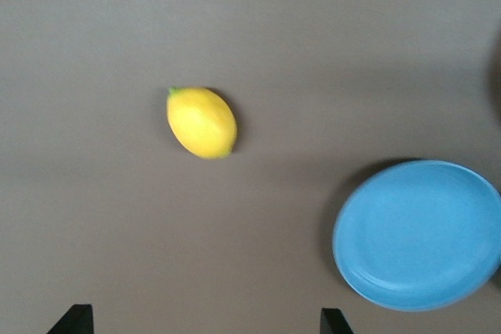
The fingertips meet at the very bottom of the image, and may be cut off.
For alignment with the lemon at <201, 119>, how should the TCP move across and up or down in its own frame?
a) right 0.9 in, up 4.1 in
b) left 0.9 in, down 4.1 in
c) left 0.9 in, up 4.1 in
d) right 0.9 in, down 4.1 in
c) left 0.9 in, up 4.1 in
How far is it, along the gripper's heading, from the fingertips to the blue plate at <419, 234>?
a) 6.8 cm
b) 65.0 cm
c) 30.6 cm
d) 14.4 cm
c) 30.6 cm
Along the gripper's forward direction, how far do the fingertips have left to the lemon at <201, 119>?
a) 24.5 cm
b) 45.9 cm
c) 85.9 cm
a) 24.5 cm
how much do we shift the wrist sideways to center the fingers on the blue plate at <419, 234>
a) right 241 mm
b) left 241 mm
a) right 241 mm
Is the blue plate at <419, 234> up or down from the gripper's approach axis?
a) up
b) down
b) down
